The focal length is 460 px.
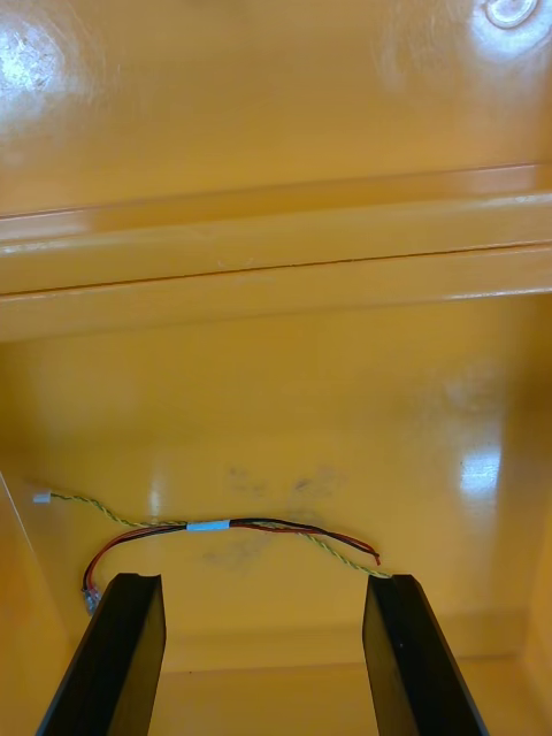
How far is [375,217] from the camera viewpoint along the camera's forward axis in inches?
5.06

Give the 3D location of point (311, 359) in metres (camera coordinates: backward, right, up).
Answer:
(-0.215, 0.021, 0.004)

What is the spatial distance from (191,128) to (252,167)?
0.028 m

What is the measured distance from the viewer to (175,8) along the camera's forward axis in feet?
0.525

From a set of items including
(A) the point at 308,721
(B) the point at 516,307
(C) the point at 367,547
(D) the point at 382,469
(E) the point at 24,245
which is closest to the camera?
(E) the point at 24,245

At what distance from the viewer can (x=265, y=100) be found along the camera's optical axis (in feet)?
0.565

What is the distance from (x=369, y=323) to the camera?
0.209m

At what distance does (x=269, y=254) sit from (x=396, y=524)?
18.8cm

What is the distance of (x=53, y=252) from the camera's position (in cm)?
13.2

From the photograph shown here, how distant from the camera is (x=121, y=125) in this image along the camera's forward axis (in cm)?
17.5

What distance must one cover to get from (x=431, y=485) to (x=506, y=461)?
4.1 cm

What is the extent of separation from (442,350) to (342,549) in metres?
0.130

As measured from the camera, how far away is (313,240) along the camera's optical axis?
5.16 inches

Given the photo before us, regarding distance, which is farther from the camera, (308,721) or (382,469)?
(308,721)

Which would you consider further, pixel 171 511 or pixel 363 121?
pixel 171 511

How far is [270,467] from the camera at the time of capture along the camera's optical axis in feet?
0.787

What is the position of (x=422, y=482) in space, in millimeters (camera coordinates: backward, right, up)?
(-244, 84, -62)

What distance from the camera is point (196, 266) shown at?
0.134m

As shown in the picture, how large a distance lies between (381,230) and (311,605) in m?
0.242

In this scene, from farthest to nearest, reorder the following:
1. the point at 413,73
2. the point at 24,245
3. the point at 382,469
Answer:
the point at 382,469 > the point at 413,73 > the point at 24,245

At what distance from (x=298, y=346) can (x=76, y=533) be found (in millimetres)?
168

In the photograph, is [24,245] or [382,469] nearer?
[24,245]

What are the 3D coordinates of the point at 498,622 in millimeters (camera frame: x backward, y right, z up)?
(-290, 150, -165)
